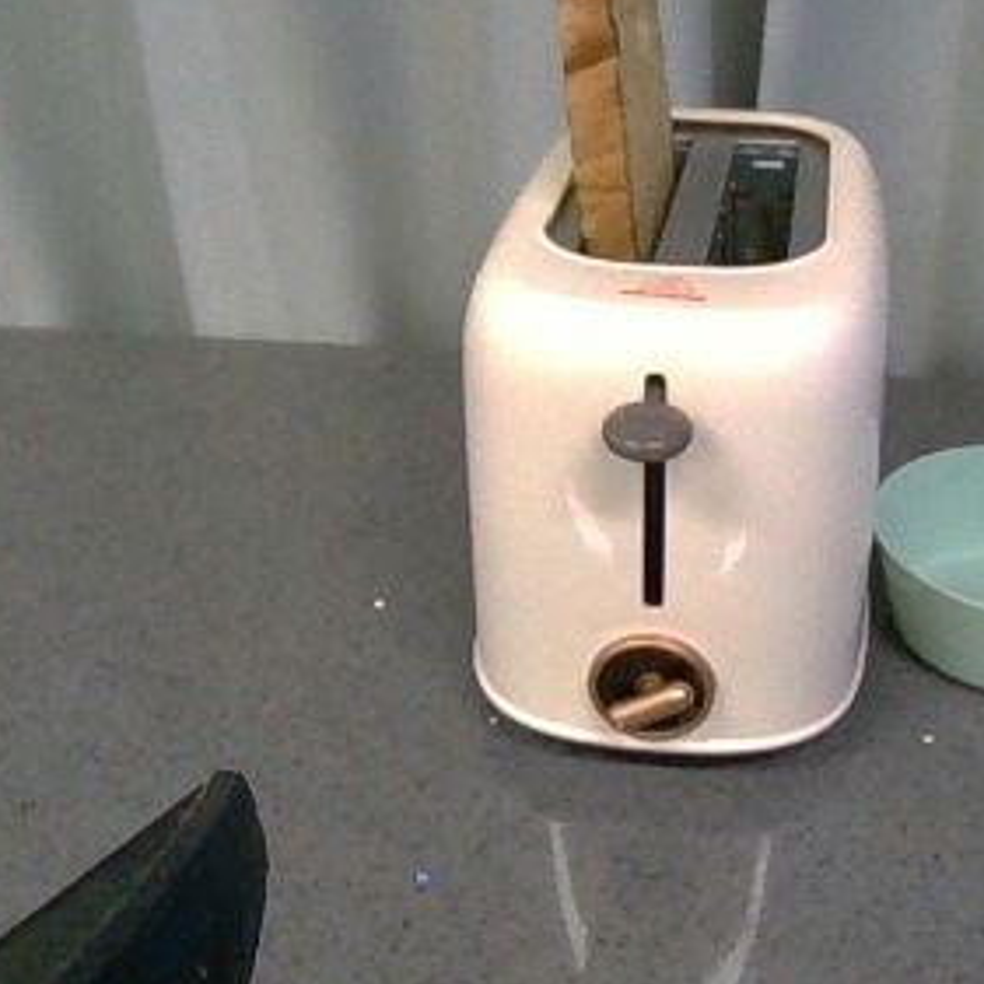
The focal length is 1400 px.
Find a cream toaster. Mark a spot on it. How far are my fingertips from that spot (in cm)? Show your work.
Where the fingertips would meet: at (803, 833), depth ~ 10.2 cm
Cream toaster: at (670, 411), depth ~ 37.1 cm
Forward = object depth - fingertip depth = 37.1 - 10.2 = 26.9 cm
Right of the fingertips ~ -1.2 cm
Down from the fingertips ~ -5.5 cm
Total distance = sqrt(forward**2 + right**2 + down**2) = sqrt(26.9**2 + (-1.2)**2 + (-5.5)**2) = 27.5 cm
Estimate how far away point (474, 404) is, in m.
0.409
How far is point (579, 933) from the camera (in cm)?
40.7
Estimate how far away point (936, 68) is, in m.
0.647
